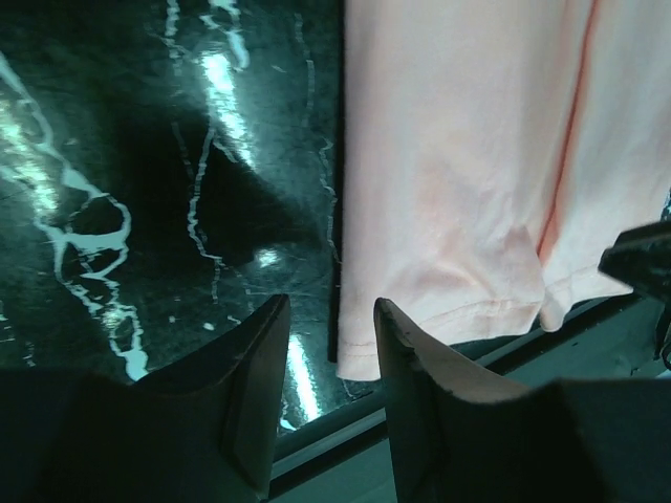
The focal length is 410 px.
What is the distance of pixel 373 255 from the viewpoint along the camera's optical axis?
182mm

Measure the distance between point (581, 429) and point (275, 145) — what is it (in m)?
0.137

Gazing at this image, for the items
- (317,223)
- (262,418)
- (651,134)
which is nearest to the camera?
(262,418)

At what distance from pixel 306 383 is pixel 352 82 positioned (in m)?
0.141

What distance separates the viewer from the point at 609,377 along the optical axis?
34.8 cm

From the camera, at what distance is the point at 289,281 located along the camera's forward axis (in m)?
0.177

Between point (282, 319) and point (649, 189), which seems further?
point (649, 189)

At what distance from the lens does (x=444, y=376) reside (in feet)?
0.255

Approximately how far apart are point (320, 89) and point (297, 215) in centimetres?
4.9

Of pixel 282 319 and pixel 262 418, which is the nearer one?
pixel 262 418

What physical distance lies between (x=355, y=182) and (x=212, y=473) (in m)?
0.124

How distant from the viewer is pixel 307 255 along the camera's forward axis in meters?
0.175

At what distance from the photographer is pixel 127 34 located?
11.8cm

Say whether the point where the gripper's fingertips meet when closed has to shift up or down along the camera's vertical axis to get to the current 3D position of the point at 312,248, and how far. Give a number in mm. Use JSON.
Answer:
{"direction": "up", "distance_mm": 22}

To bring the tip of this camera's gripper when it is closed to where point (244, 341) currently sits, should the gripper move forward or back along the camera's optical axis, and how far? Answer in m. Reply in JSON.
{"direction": "back", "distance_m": 0.051}

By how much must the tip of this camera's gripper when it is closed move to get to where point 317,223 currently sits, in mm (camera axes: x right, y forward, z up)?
(-6, 22, 33)

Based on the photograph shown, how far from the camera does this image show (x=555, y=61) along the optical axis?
0.186 metres

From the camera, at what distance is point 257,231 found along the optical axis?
16.1 cm

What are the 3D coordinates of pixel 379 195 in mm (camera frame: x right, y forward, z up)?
(18, 174, 25)

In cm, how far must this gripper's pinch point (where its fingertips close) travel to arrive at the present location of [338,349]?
5.6

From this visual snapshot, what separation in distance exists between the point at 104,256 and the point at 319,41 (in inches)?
4.16

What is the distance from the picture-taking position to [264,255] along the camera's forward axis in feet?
0.546

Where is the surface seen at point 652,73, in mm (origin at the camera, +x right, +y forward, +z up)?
(174, 224, 100)

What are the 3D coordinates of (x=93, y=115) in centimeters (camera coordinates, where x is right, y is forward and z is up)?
(-7.4, 12.3, 4.2)

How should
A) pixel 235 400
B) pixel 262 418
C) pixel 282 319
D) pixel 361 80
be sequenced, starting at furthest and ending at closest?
1. pixel 361 80
2. pixel 282 319
3. pixel 262 418
4. pixel 235 400

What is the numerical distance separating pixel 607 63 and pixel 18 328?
282 mm
